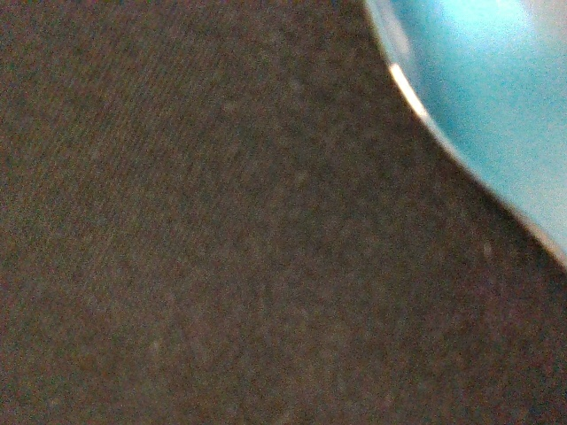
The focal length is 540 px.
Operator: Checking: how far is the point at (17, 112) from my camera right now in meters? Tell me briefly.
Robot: Roughly 0.053 m.
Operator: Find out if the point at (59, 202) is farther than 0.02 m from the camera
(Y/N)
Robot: Y
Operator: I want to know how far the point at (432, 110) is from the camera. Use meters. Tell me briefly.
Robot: Looks like 0.051 m.
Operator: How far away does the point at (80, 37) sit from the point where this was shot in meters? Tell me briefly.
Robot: It's about 0.053 m away.
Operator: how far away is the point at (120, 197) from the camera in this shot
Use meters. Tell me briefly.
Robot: Close to 0.053 m.
